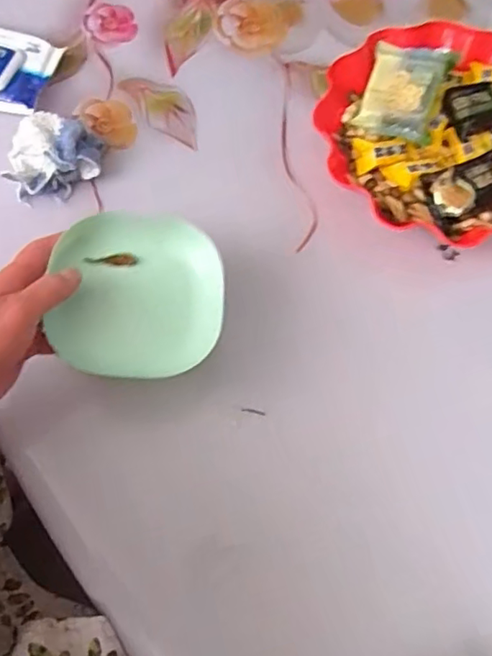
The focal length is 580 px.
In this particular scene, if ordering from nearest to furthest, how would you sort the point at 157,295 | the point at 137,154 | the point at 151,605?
1. the point at 157,295
2. the point at 151,605
3. the point at 137,154

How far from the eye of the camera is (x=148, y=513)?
530 mm

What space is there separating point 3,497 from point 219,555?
19.9 cm

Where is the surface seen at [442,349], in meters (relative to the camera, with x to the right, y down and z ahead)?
(0.170, 0.021, 0.520)

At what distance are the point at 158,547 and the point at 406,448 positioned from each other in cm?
24.1

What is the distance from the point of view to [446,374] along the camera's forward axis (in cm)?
51.7

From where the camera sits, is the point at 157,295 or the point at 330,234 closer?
the point at 157,295

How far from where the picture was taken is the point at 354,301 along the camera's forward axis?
1.735 ft

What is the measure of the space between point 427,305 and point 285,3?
0.362m

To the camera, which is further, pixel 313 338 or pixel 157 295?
pixel 313 338

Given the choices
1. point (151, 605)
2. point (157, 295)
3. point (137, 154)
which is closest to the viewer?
point (157, 295)

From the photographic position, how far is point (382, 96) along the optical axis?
55.2cm

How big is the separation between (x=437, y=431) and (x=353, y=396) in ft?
0.251

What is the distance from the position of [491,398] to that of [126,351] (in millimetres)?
313

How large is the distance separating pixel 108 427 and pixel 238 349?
0.141 metres

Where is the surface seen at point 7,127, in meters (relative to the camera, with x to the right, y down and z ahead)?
(-0.238, -0.197, 0.561)

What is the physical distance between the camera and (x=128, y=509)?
52.8 cm

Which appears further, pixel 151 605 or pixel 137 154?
pixel 137 154

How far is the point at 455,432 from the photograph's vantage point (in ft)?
1.679

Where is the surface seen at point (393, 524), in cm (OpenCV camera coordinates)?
(12.7, 17.3, 51.1)

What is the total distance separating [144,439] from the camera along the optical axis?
0.536m

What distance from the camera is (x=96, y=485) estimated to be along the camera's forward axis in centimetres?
52.6

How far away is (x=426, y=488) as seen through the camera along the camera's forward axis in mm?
511
